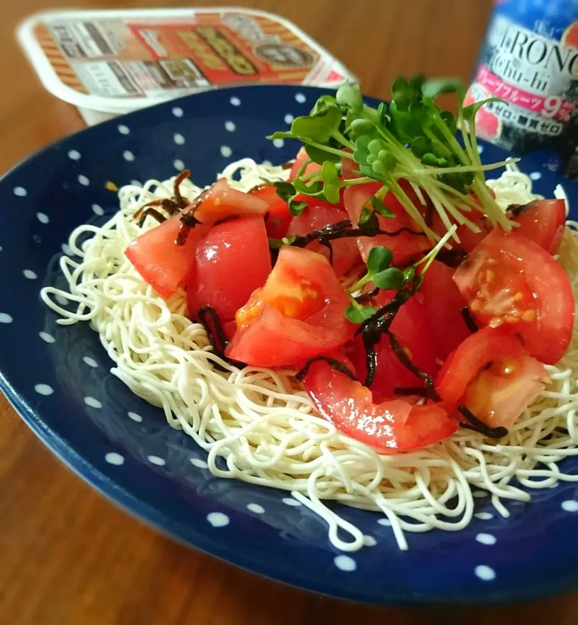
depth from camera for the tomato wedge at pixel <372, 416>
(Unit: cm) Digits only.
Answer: 25.9
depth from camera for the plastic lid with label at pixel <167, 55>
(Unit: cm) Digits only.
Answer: 46.7
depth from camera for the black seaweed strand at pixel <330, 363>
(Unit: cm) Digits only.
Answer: 27.1
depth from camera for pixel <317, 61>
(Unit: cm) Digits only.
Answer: 48.9
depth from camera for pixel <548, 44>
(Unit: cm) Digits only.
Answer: 35.8
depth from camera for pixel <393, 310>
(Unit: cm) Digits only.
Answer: 26.9
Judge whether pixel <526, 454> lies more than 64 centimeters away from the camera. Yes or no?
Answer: no
